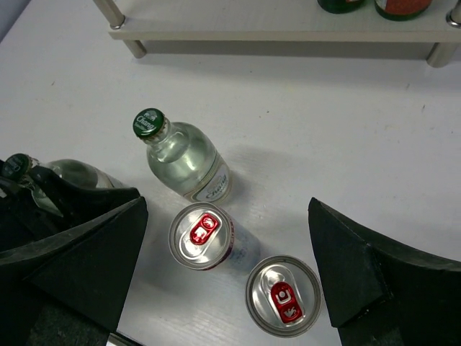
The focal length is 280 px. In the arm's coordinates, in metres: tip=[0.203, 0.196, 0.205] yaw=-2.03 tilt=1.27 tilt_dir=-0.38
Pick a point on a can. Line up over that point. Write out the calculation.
Can: at (205, 239)
Spot straight below the gripper: (278, 250)
Offset right in the picture ≈ -0.037 m
Offset up in the picture ≈ -0.007 m (measured parallel to the ground, though from here the point appears above the landing spot)
Picture right, in the arm's axes = (cos(yaw), sin(yaw)) = (cos(-2.03), sin(-2.03)) = (-0.443, -0.896)
Picture up, in the arm's axes = (-sin(yaw), cos(yaw)) = (0.896, -0.443)
Move = offset right × picture right + offset up × picture up = -0.037 × (-0.443, -0.896) + (-0.007) × (0.896, -0.443) = (0.010, 0.036) m
Goal = tip + move = (0.203, 0.196) + (0.010, 0.036) = (0.213, 0.232) m
Length of the move = √(0.010² + 0.036²) = 0.037 m
Lined up to begin with (within 0.02 m)? 0.037 ≥ 0.02, so no
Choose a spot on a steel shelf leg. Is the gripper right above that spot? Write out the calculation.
Steel shelf leg: at (111, 10)
Spot straight below the gripper: (278, 250)
Offset right in the picture ≈ -0.217 m
Offset up in the picture ≈ 0.337 m
Picture right, in the arm's axes = (cos(yaw), sin(yaw)) = (cos(-2.03), sin(-2.03)) = (-0.443, -0.896)
Picture up, in the arm's axes = (-sin(yaw), cos(yaw)) = (0.896, -0.443)
Move = offset right × picture right + offset up × picture up = -0.217 × (-0.443, -0.896) + 0.337 × (0.896, -0.443) = (0.398, 0.045) m
Goal = tip + move = (0.203, 0.196) + (0.398, 0.045) = (0.601, 0.241) m
Length of the move = √(0.398² + 0.045²) = 0.401 m
Lined up (within 0.02 m)? 0.401 ≥ 0.02, so no
